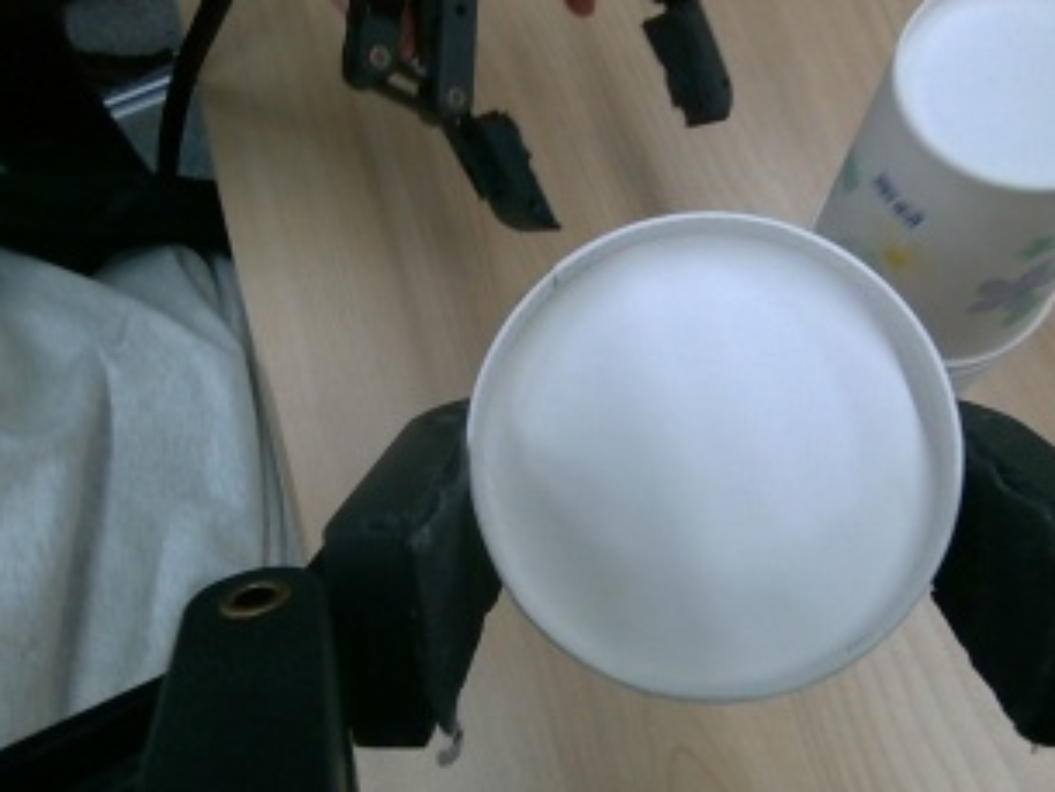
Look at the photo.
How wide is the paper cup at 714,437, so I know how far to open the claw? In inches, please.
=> ~2.1 in
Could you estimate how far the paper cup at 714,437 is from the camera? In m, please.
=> ~0.084 m
